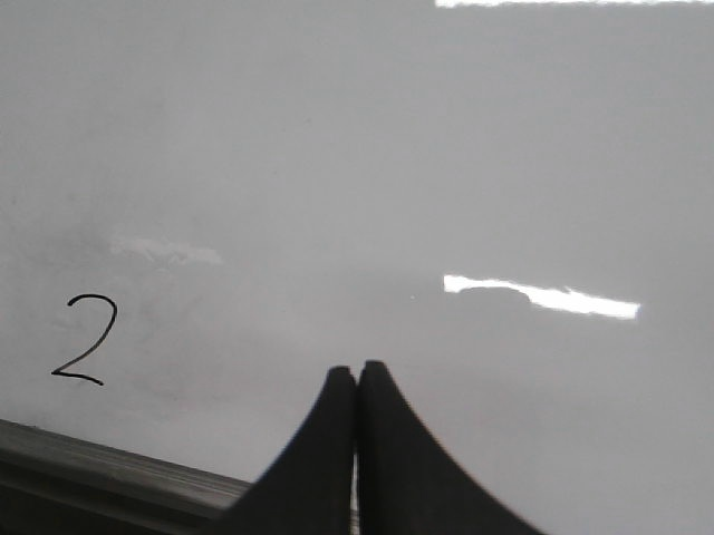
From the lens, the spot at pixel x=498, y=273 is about 31 cm away.
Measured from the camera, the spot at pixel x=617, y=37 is 30 cm away.
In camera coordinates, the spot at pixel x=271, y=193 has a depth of 35 cm.
